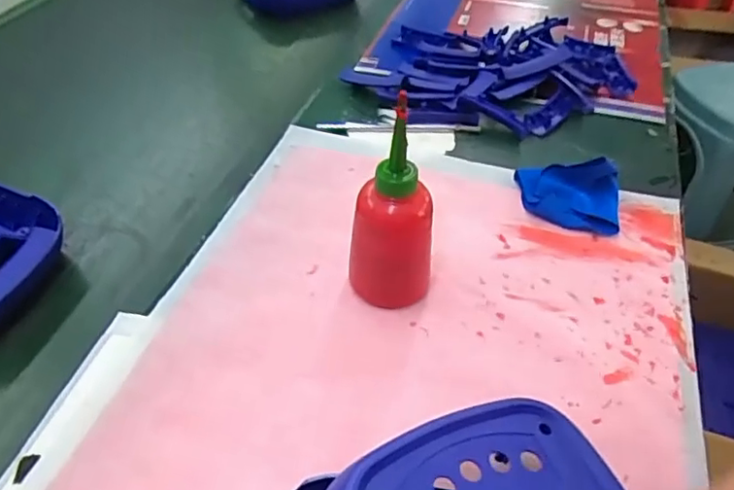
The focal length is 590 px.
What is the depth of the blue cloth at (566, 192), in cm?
55.7
